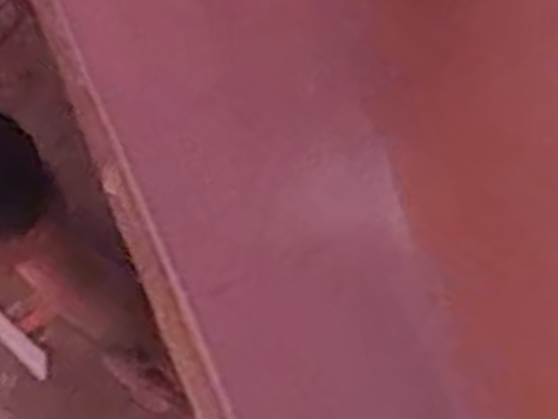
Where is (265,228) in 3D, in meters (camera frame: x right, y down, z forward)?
(-0.005, 0.007, 0.401)

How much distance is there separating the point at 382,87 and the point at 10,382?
0.924m

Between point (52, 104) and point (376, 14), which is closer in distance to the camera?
point (376, 14)

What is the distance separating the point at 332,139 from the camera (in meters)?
0.414

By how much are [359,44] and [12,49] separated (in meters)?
1.045

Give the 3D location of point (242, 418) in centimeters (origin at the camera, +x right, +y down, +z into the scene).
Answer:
(-1.2, 6.9, 37.5)

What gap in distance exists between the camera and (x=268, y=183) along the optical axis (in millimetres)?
406

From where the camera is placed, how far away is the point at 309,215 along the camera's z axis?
40.3 centimetres

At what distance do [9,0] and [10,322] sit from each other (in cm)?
42.0

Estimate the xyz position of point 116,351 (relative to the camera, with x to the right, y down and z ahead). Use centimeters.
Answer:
(-17.9, 15.6, 123.5)

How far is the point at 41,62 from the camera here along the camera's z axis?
4.515 feet

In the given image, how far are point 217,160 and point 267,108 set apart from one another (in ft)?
0.091

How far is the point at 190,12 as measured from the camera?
0.424 meters

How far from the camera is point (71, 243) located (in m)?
1.250

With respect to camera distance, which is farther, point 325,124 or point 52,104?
point 52,104

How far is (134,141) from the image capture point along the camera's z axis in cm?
40.7

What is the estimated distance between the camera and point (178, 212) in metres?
0.399

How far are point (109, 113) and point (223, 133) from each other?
43 mm

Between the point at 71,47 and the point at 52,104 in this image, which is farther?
the point at 52,104

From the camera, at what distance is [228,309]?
15.28 inches

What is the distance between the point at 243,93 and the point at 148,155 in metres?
0.043
